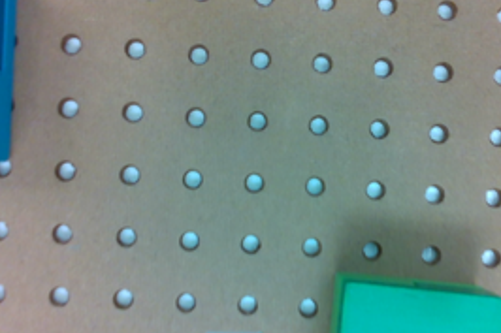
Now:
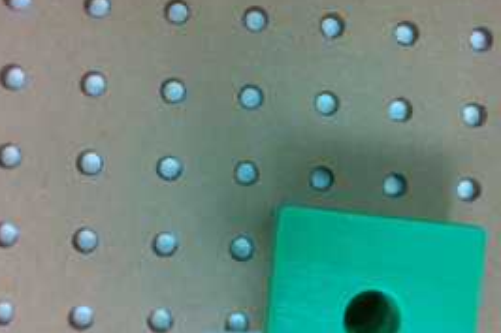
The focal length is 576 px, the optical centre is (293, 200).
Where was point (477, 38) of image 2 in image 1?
[496, 135]
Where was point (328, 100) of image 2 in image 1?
[376, 187]
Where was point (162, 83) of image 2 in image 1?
[246, 177]
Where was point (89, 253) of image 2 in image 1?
[189, 312]
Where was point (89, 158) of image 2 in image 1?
[188, 237]
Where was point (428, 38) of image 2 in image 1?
[456, 137]
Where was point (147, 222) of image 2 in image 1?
[234, 287]
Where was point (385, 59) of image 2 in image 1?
[422, 155]
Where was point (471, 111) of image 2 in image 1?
[492, 194]
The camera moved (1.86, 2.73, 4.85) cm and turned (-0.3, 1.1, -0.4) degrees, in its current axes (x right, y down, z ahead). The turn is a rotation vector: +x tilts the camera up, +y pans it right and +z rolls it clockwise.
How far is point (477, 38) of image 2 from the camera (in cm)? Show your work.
Same point in image 1: (496, 135)
Lens distortion: small
With the camera's turn undone = (496, 135) rotated by (0.3, -1.1, 0.4) degrees = (484, 134)
Parallax in y = 134 - 38 = 96 px
Pixels from centre = 134 - 200 = -66 px
Depth = (focal length · move down - pixels from centre · move ahead) / parallax = (576 · 2.73 - (-66) · 4.85) / 96 = (1572.48 - (-320.1)) / 96 = 1892.58 / 96 = 19.7 cm
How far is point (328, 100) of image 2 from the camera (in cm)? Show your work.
Same point in image 1: (376, 187)
Lens distortion: small
With the camera's turn undone = (376, 187) rotated by (0.3, -1.1, 0.4) degrees = (365, 185)
Parallax in y = 185 - 100 = 85 px
Pixels from centre = 185 - 200 = -15 px
Depth = (focal length · move down - pixels from centre · move ahead) / parallax = (576 · 2.73 - (-15) · 4.85) / 85 = (1572.48 - (-72.75)) / 85 = 1645.23 / 85 = 19.4 cm
